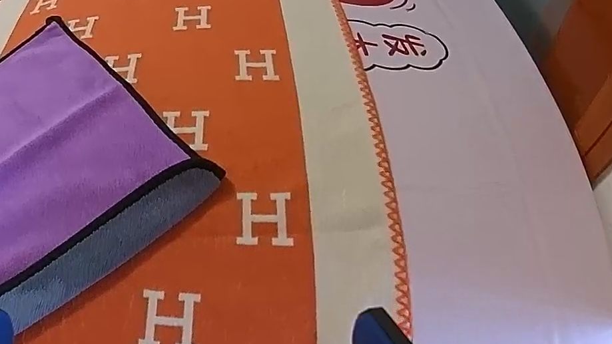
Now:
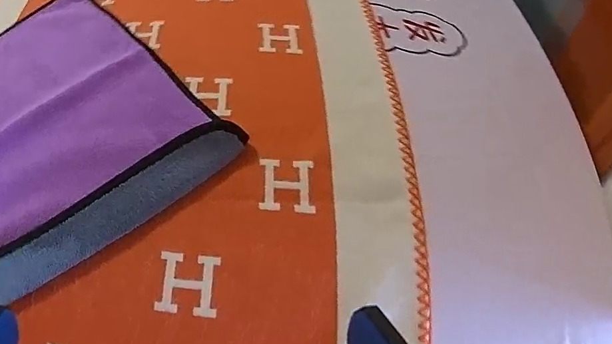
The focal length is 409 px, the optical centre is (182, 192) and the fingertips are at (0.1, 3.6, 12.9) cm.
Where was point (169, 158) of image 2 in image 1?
[147, 198]
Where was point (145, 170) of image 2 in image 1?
[124, 210]
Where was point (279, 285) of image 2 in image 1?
[258, 319]
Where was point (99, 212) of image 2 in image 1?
[81, 254]
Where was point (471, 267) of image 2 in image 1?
[455, 292]
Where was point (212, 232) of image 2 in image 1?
[192, 269]
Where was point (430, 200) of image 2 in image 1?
[411, 225]
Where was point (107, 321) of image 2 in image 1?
out of view
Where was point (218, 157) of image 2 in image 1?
[194, 195]
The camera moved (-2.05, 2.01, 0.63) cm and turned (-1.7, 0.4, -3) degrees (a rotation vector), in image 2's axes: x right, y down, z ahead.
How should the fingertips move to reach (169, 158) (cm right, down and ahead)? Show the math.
Same point in image 1: (147, 198)
Lens distortion: small
With the camera's turn undone = (147, 198) rotated by (1.7, -0.4, 3) degrees = (144, 184)
Shift in y = 184 − 158 = 26 px
Pixels from centre = 184 − 192 = -8 px
Depth = (focal length × move down − pixels from centre × move ahead) ÷ shift = (409 × 2.01 − (-8) × 0.63) ÷ 26 = (822.09 − (-5.04)) ÷ 26 = 827.13 ÷ 26 = 31.8 cm
Right of the camera = (x − centre x) × depth ÷ focal length = (169 − 182) × 31.8 ÷ 409 = -1.0 cm
Down from the camera = (y − centre y) × depth ÷ focal length = (158 − 192) × 31.8 ÷ 409 = -2.6 cm
From the fingertips = (right, down, depth) − fingertips = (-1.0, -2.6, 31.8) − (0.1, 3.6, 12.9) = (-1.1, -6.2, 18.9) cm
Between the fingers? no
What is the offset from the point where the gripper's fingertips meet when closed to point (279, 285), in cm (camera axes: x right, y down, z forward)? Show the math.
Same point in image 1: (258, 319)
Lens distortion: small
With the camera's turn undone = (258, 319) rotated by (1.7, -0.4, 3) degrees = (248, 309)
Shift in x = 248 − 279 = -31 px
Pixels from centre = 248 − 182 = 66 px
Depth = (focal length × move right − pixels from centre × move ahead) ÷ shift = (409 × (-2.05) − 66 × 0.63) ÷ (-31) = (-838.45 − 41.58) ÷ (-31) = -880.03 ÷ (-31) = 28.4 cm
Right of the camera ≈ 7.0 cm
Down from the camera ≈ 6.7 cm
From the fingertips = (right, down, depth) − fingertips = (7.0, 6.7, 28.4) − (0.1, 3.6, 12.9) = (6.9, 3.1, 15.5) cm
Between the fingers? no
